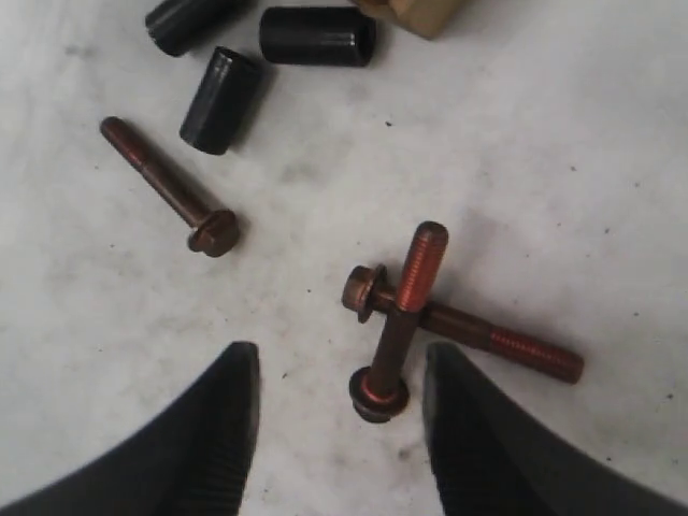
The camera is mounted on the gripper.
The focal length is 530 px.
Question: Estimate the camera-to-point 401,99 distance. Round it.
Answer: 0.17 metres.

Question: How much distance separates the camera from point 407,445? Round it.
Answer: 0.18 metres.

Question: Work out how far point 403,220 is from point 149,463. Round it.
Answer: 0.12 metres.

